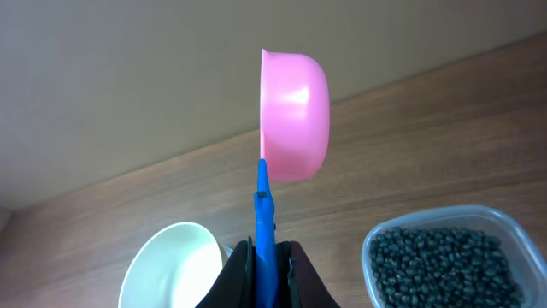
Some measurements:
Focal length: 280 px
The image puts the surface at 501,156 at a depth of 38.5cm.
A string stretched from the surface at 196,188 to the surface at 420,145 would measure 43.5cm.
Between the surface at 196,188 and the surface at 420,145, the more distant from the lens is the surface at 196,188.
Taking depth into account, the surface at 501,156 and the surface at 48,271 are 91.8cm apart.
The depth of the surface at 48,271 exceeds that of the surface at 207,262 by 20.8cm.
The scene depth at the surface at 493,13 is 43.8cm.
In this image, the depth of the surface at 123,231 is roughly 60.9cm.
